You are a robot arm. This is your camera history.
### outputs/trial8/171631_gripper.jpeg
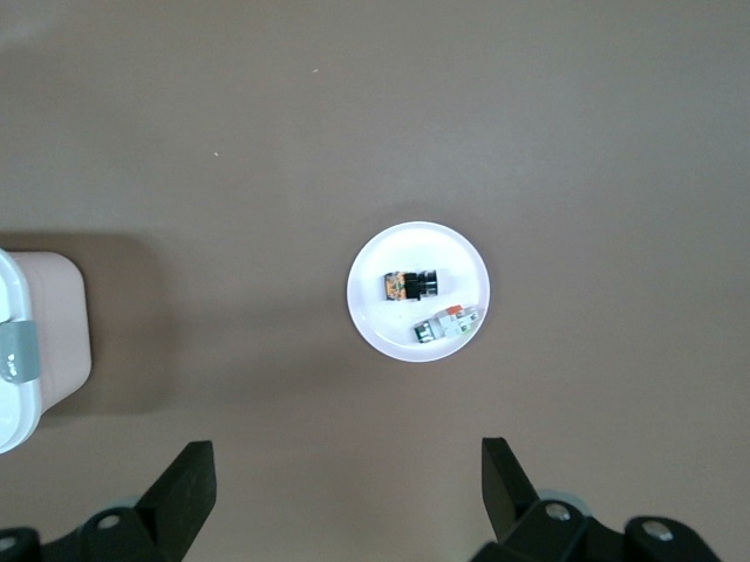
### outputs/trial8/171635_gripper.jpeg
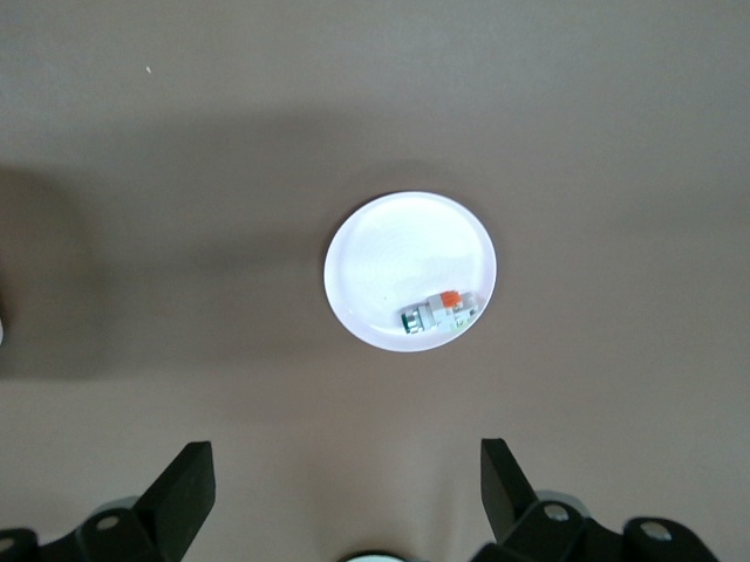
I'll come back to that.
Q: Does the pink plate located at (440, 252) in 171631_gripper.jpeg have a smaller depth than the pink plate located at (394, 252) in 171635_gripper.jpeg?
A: No.
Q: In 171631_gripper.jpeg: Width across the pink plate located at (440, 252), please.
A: 7.3 inches.
